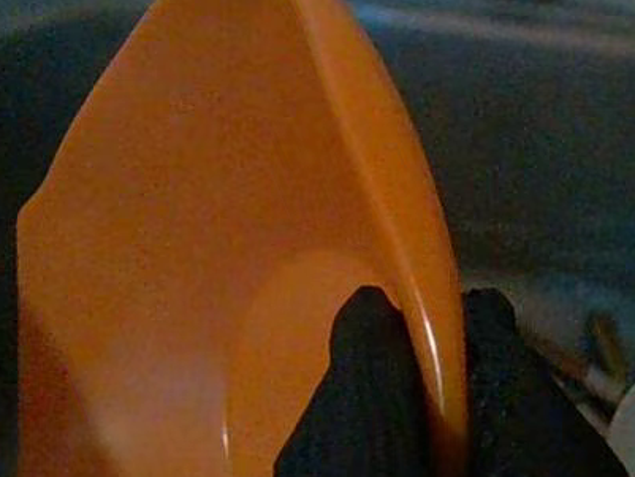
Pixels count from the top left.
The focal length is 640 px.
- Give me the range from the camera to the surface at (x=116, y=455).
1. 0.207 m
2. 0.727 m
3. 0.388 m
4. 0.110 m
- 1.
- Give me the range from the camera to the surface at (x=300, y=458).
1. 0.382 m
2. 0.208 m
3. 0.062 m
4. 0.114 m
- 3.
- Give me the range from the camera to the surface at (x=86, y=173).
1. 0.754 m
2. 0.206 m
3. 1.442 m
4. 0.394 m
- 2.
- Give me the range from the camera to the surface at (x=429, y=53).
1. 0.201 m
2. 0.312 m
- 2.
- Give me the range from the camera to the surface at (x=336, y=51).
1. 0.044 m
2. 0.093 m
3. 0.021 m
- 2.
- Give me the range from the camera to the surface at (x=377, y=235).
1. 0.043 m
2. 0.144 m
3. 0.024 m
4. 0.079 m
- 4.
